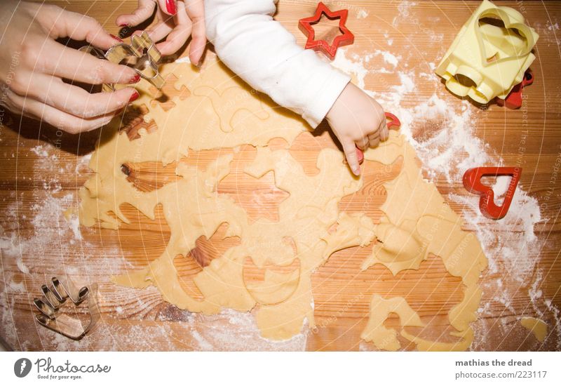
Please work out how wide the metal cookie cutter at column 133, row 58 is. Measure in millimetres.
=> Around 55 millimetres across.
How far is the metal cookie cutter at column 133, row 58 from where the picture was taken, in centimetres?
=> That's 38.5 centimetres.
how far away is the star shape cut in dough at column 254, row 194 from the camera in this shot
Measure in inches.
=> Approximately 15.0 inches.
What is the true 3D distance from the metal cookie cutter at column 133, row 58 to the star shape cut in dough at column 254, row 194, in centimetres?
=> That's roughly 15.5 centimetres.
